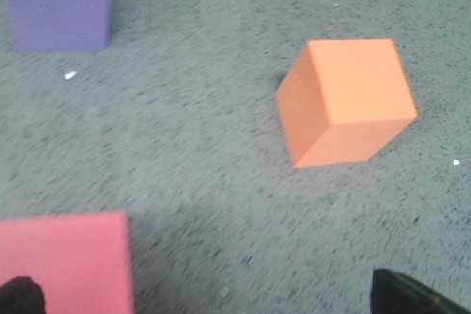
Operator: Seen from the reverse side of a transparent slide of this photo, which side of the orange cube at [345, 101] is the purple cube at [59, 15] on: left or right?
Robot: right
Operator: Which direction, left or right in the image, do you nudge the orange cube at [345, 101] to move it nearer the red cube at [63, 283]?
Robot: left
